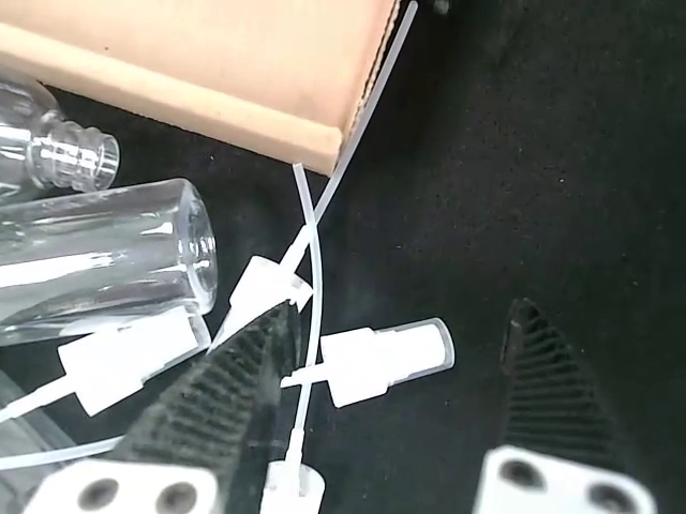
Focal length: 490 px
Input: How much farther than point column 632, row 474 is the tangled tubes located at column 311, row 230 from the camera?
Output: approx. 8.9 cm
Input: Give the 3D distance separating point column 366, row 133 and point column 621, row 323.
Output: approx. 11.6 cm
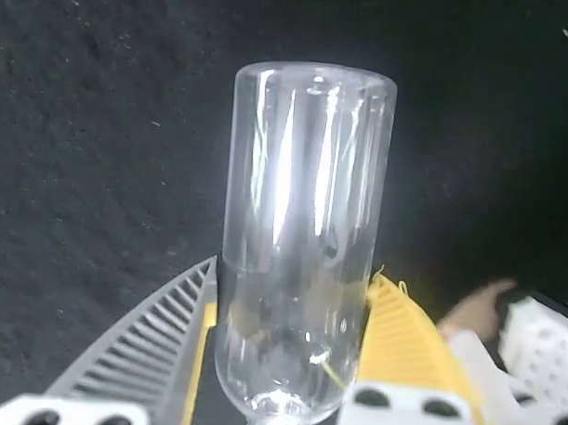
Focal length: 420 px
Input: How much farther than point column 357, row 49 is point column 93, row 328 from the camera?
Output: approx. 4.9 cm
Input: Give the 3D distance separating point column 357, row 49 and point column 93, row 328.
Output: approx. 17.4 cm
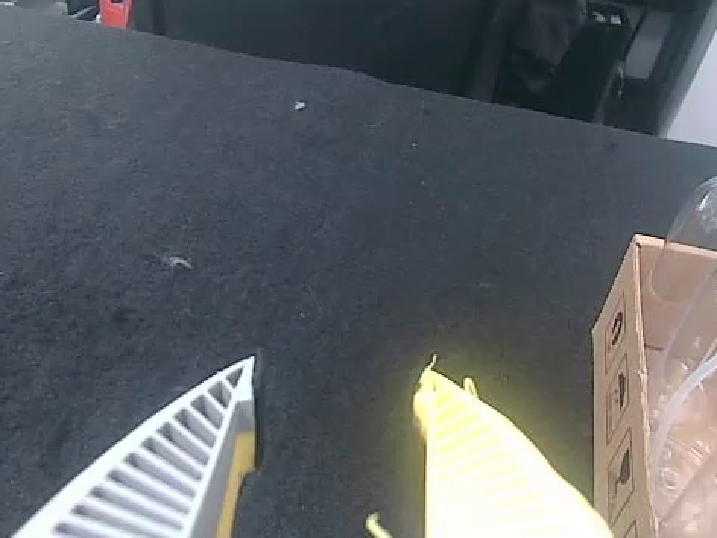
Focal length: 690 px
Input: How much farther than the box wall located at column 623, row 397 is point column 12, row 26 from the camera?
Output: approx. 22.6 cm
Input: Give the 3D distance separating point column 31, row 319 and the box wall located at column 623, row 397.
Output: approx. 22.5 cm
